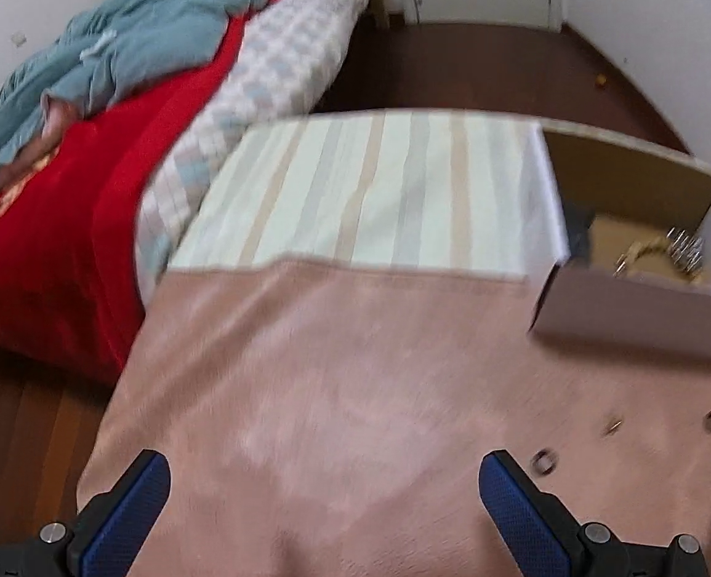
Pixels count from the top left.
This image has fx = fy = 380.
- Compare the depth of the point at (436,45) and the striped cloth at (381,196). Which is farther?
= point at (436,45)
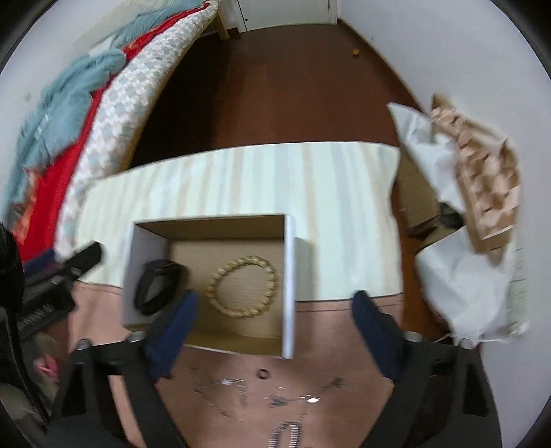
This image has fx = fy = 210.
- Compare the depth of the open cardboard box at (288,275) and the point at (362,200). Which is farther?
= point at (362,200)
